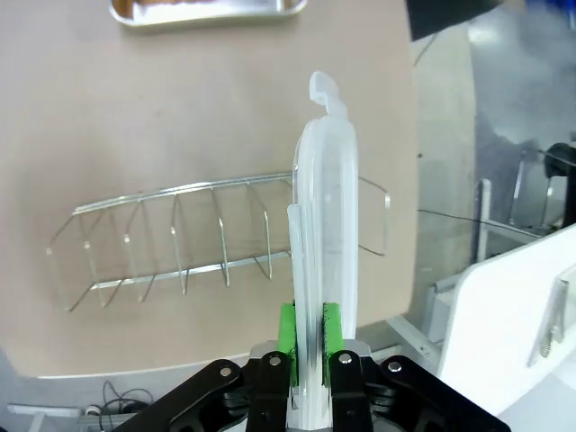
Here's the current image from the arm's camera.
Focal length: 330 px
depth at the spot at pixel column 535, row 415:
78 cm
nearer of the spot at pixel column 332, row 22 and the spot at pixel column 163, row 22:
The spot at pixel column 163, row 22
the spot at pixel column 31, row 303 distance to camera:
30 cm
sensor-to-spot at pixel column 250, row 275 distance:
37 cm
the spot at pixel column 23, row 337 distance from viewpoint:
31 cm
